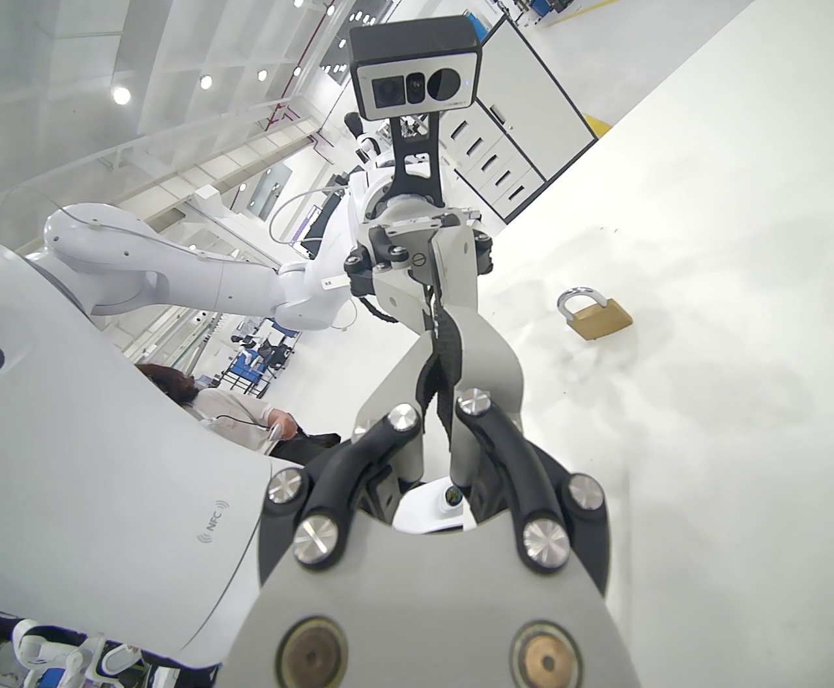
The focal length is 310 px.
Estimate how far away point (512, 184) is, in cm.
209.5
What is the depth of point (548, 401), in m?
0.289
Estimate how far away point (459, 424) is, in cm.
8.8
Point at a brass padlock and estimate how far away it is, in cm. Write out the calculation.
Location: (603, 318)
Endpoints: (575, 330), (606, 299)
Span in the image = sqrt((606 - 575)**2 + (330 - 299)**2) = 44 px
Actual span ~ 3.8 cm
Depth = focal length * actual span / span in the image = 310 * 3.8 / 44 = 26.8 cm
